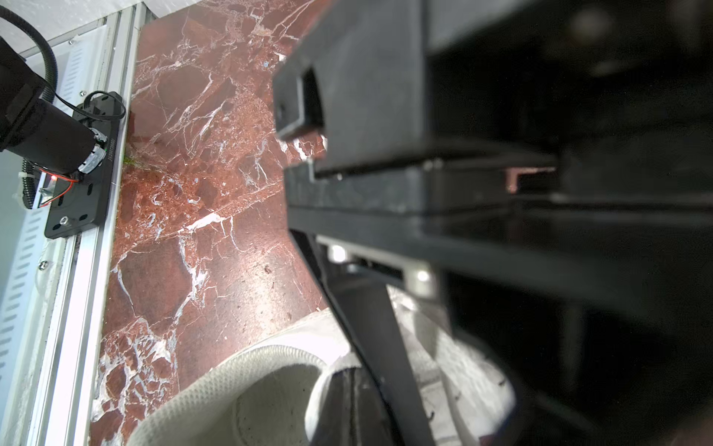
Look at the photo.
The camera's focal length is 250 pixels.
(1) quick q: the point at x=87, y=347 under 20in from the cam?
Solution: Yes.
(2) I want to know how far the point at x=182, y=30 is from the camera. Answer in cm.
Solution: 40.3cm.
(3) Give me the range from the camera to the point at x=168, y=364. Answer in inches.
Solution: 8.8in.
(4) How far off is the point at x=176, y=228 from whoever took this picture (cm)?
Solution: 27.4cm.
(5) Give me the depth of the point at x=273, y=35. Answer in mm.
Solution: 355mm.
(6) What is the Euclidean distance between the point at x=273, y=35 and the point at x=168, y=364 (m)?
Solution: 0.393m.
